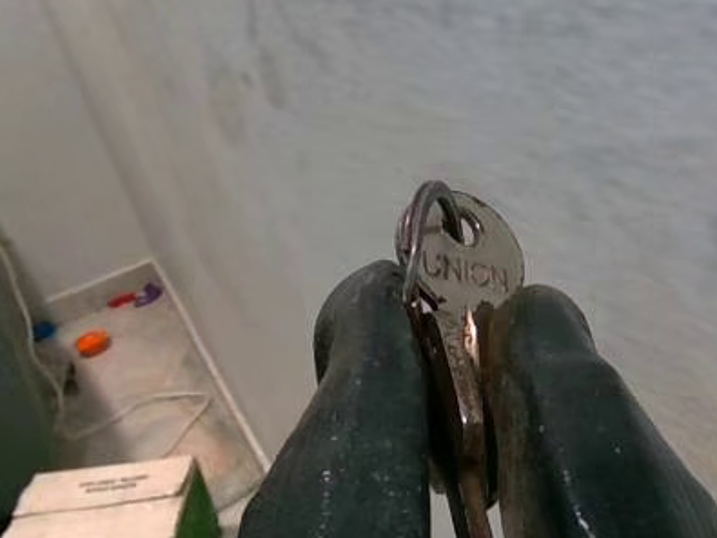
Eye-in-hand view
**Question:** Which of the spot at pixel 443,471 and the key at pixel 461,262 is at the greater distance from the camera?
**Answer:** key at pixel 461,262

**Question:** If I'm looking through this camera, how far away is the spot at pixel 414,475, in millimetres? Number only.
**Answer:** 63

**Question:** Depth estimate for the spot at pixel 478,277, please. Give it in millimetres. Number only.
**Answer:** 108

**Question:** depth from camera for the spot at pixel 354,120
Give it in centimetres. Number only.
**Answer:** 25.4

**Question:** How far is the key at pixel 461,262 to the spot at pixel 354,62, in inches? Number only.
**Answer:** 5.7

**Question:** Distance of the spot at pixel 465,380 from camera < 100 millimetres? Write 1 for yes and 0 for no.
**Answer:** 1

